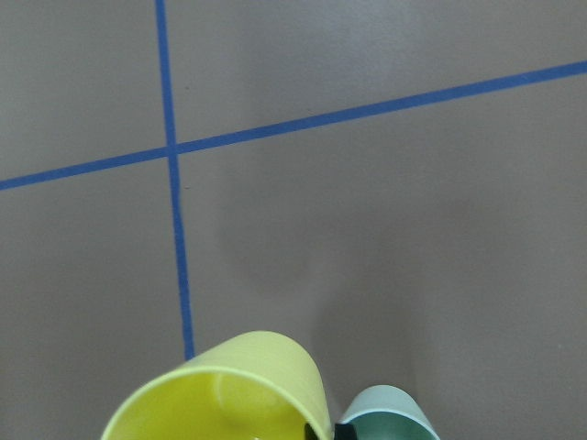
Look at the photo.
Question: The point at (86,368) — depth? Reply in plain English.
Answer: I'd say 37.9 cm.

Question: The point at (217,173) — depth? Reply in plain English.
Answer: I'd say 37.0 cm.

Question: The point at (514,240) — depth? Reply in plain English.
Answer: I'd say 33.0 cm.

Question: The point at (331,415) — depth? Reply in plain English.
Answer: I'd say 34.1 cm.

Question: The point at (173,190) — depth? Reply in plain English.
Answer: I'd say 37.5 cm.

